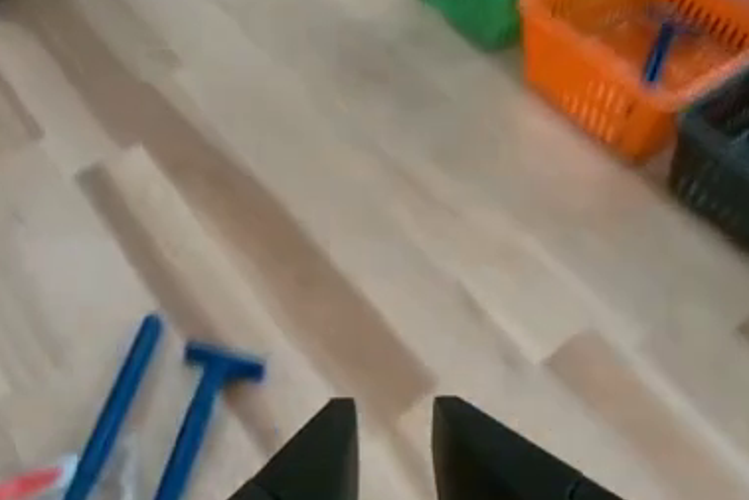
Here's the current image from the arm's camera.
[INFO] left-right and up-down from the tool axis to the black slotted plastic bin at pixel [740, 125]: 22.2 centimeters right, then 2.6 centimeters up
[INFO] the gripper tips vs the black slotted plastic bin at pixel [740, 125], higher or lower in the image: lower
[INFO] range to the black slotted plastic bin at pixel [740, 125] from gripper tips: 36.7 centimeters
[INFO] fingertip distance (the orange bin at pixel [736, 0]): 43.4 centimeters
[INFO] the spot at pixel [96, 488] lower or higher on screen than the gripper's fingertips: lower
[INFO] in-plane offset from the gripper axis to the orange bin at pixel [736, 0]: 23.8 centimeters right, then 9.8 centimeters up
